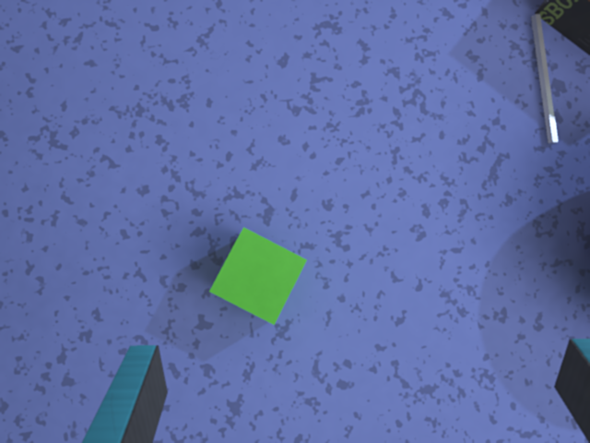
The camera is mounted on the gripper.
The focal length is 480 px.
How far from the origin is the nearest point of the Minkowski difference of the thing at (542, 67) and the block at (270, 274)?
15.5 cm
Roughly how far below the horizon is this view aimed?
82°
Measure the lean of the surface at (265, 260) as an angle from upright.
90°
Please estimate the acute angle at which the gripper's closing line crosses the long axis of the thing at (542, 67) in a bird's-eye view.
87°
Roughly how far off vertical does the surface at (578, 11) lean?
0°
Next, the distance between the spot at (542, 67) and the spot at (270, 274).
19.6 cm
